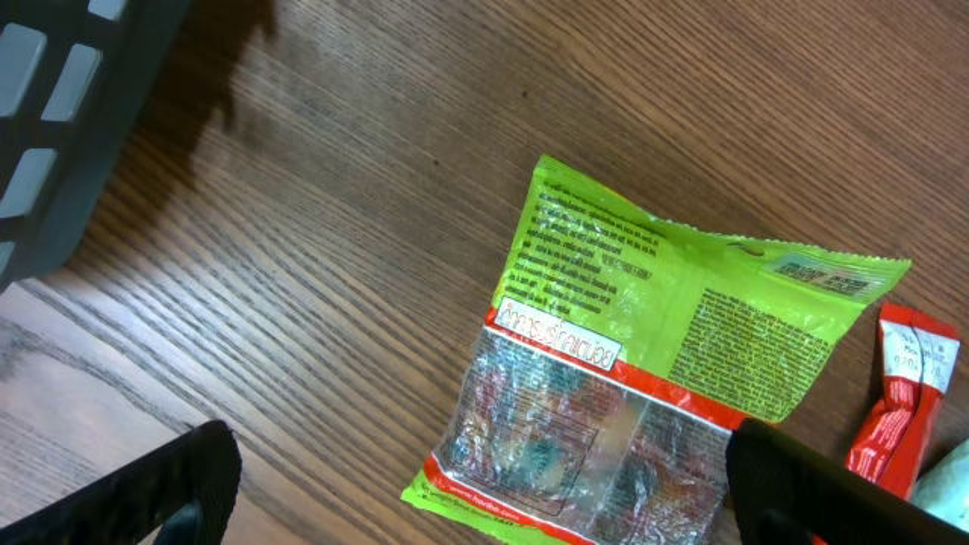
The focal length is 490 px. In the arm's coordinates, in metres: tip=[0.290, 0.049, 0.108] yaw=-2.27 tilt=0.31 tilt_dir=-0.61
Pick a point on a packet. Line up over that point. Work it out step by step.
Packet: at (660, 333)
Spot straight below the gripper: (493, 318)
Error right in the picture ~ 0.065 m
Error up in the picture ~ -0.003 m
Picture right, in the arm's axes = (cos(yaw), sin(yaw)) = (cos(-2.27), sin(-2.27)) = (-0.644, -0.765)
Picture up, in the arm's axes = (-sin(yaw), cos(yaw)) = (0.765, -0.644)
Move = error right * picture right + error up * picture up = 0.065 * (-0.644, -0.765) + (-0.003) * (0.765, -0.644) = (-0.044, -0.048) m
Goal = tip + move = (0.290, 0.049) + (-0.044, -0.048) = (0.246, 0.001) m
Length of the move = sqrt((-0.044)**2 + (-0.048)**2) = 0.065 m
Lined up before the move (within 0.02 m)? 0.065 >= 0.02, so no
